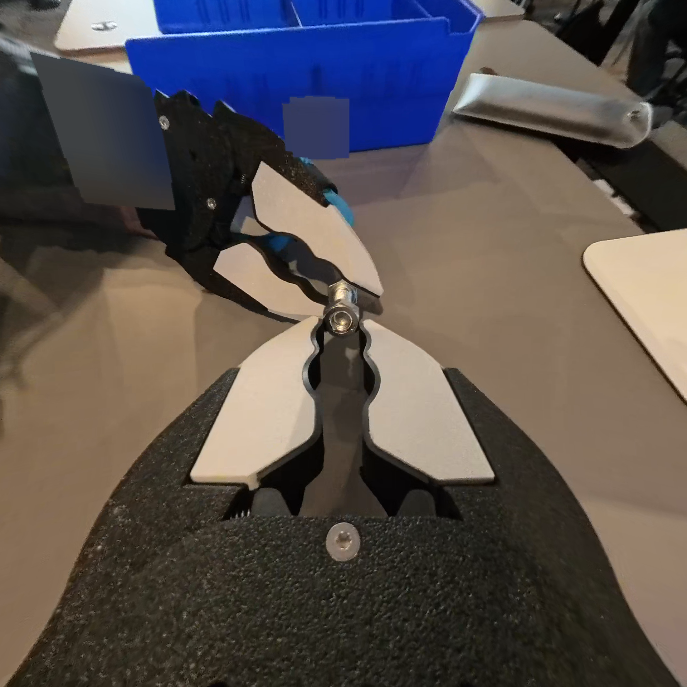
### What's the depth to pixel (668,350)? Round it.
Pixel (668,350) sits about 21 centimetres away.

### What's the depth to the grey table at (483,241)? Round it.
The grey table at (483,241) sits about 26 centimetres away.

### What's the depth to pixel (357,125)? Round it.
Pixel (357,125) sits about 29 centimetres away.

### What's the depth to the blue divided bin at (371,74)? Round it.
The blue divided bin at (371,74) sits about 25 centimetres away.

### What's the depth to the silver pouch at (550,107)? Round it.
The silver pouch at (550,107) sits about 34 centimetres away.

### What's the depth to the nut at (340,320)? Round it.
The nut at (340,320) sits about 14 centimetres away.

